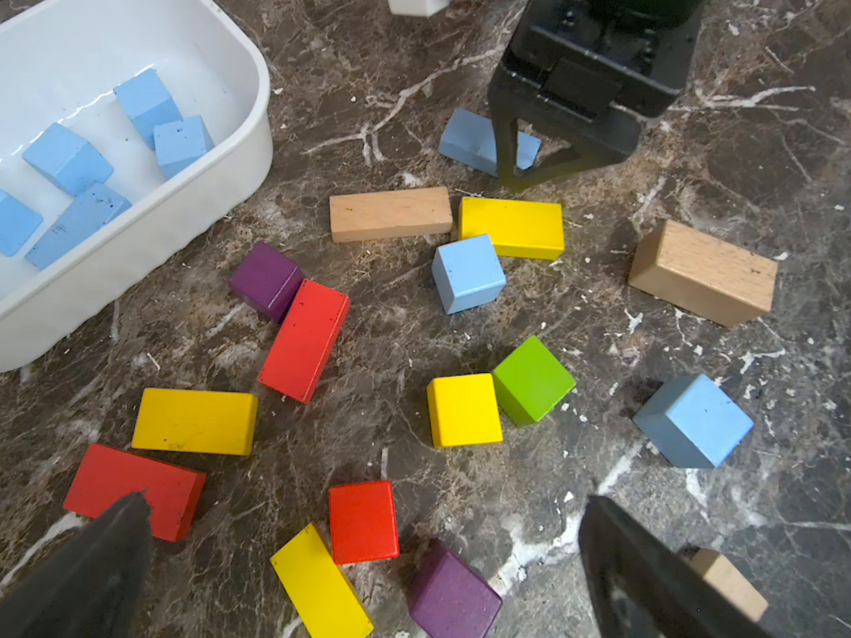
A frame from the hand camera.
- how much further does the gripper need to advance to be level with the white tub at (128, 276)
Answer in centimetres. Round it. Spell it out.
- Sixteen centimetres.
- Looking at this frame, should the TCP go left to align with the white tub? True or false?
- True.
